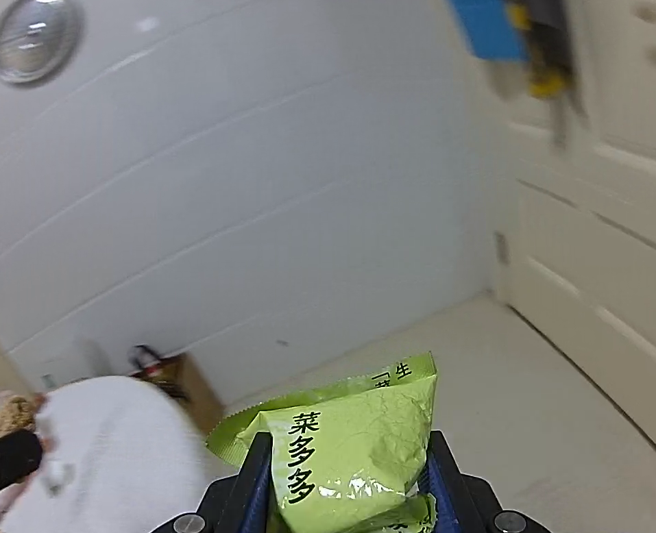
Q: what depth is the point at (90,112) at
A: 995 mm
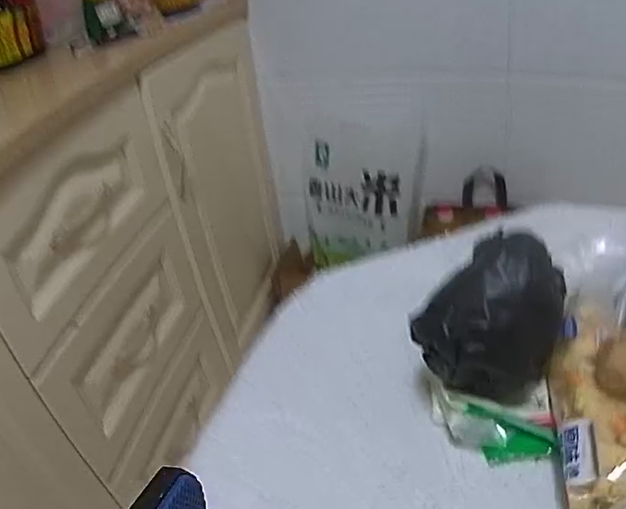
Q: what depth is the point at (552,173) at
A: 1136 mm
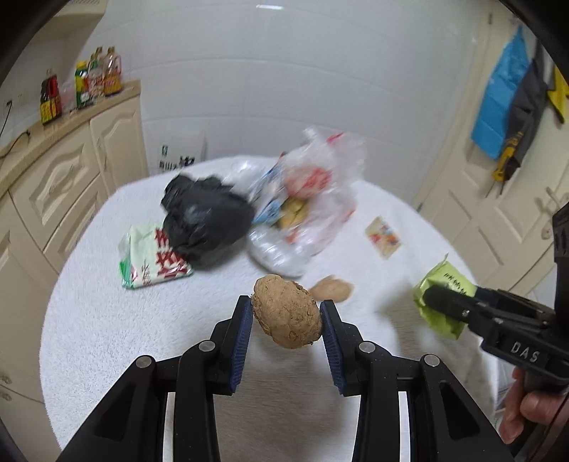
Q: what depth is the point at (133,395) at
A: 43 mm
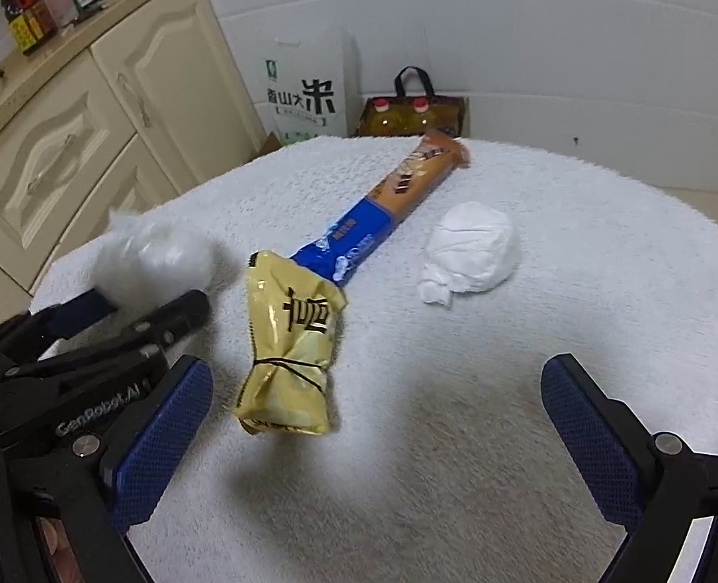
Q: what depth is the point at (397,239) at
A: 195 mm
